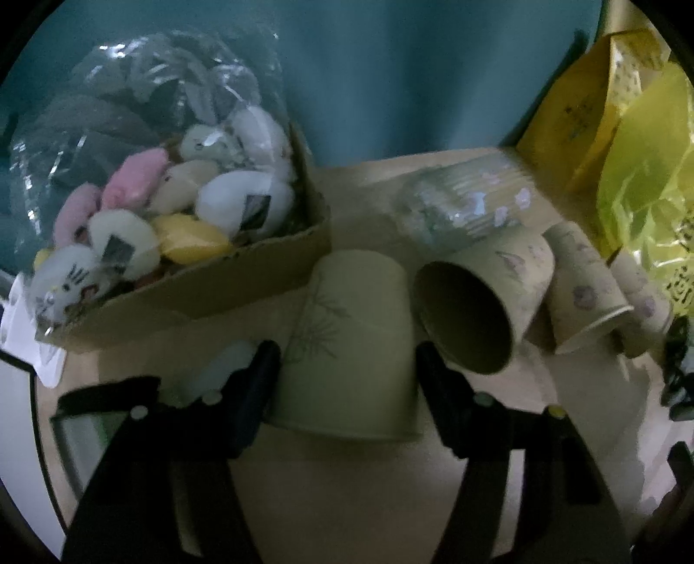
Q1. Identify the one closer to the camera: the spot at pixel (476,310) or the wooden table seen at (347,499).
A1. wooden table seen at (347,499)

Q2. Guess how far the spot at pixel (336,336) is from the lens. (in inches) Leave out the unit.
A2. 4.0

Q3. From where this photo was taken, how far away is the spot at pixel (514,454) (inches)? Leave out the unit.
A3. 4.9

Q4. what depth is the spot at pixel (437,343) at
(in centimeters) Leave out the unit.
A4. 16.1

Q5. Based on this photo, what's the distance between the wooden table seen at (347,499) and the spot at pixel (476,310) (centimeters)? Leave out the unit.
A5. 14.7

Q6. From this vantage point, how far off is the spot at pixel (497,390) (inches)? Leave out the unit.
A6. 5.8

